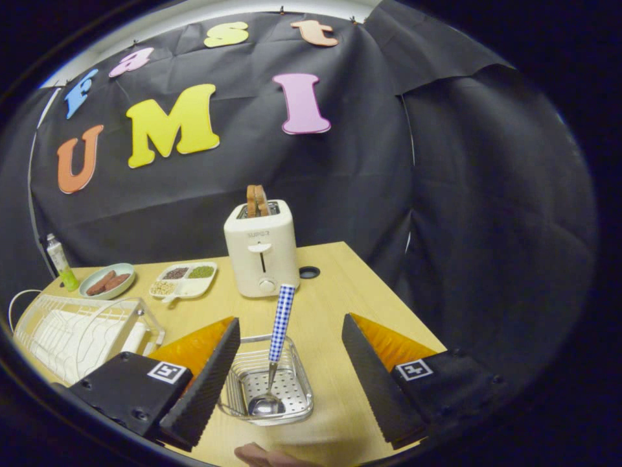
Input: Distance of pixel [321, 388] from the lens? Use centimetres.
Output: 18
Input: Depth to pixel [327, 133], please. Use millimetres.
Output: 622
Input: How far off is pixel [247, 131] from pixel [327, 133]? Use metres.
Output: 0.26
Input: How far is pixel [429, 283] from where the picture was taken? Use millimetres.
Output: 687
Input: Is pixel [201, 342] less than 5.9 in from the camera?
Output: yes
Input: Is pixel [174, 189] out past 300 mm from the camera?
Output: yes
